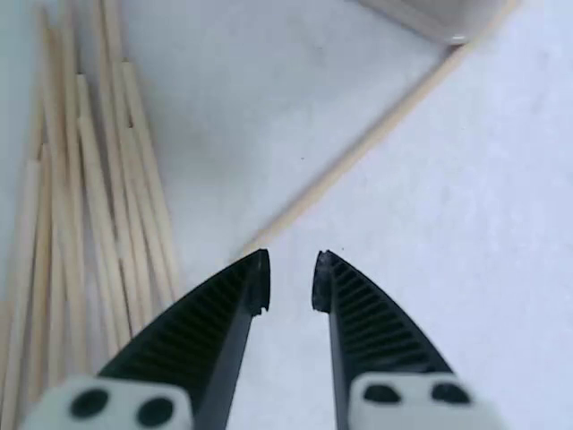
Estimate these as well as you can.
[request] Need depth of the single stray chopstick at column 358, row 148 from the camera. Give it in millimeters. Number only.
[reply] 175
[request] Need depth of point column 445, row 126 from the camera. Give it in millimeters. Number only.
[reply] 175
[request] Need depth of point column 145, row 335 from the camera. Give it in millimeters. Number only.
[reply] 94
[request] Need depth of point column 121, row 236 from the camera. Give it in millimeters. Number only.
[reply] 180
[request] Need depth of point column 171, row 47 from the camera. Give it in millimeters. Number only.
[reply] 171
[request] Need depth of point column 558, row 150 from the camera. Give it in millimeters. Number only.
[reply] 176
